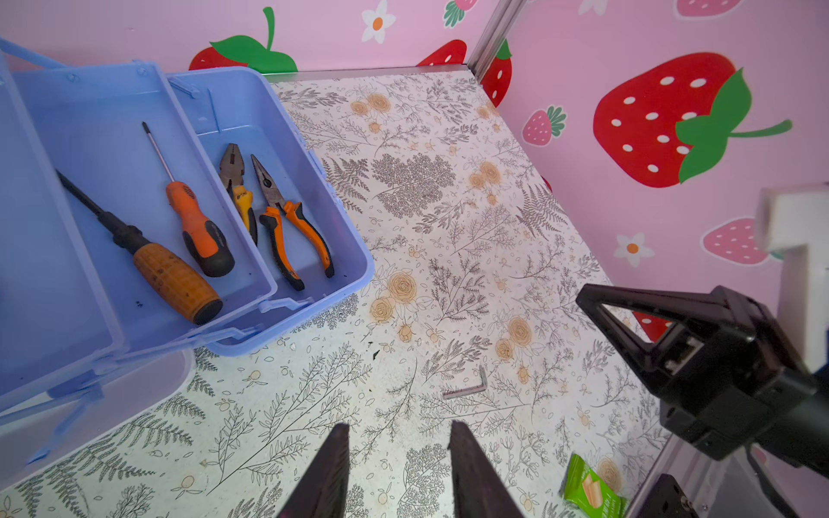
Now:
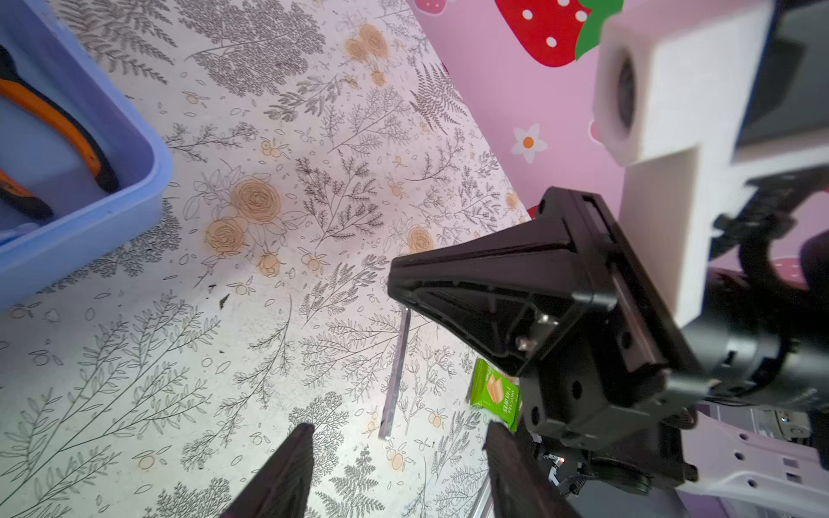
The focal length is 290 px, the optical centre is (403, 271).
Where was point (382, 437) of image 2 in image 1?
hidden
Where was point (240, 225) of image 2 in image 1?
[390, 303]
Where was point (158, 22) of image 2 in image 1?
[362, 178]
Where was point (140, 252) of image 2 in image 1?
[336, 315]
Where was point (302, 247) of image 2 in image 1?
[428, 323]
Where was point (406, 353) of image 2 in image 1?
[502, 429]
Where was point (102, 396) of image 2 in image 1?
[306, 402]
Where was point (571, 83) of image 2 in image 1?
[674, 201]
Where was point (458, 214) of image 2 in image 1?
[556, 309]
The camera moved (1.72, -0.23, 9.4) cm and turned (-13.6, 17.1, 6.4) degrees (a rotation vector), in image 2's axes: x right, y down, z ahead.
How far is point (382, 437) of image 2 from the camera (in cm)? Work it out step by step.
Match in image 1: hidden, so can't triangulate
Depth ~ 26.8 cm
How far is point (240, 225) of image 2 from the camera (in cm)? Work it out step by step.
Match in image 1: (390, 303)
Lens distortion: small
With the camera's turn undone = (390, 303) rotated by (13.6, -17.1, -6.4) degrees = (299, 240)
Parallax in x = 299 - 240 = 59 px
Pixels from centre = 299 - 403 = -104 px
Depth = (focal length * move right - pixels from centre * move ahead) / parallax = (290 * 1.72 - (-104) * 9.4) / 59 = (498.8 - (-977.6)) / 59 = 1476.4 / 59 = 25.0 cm
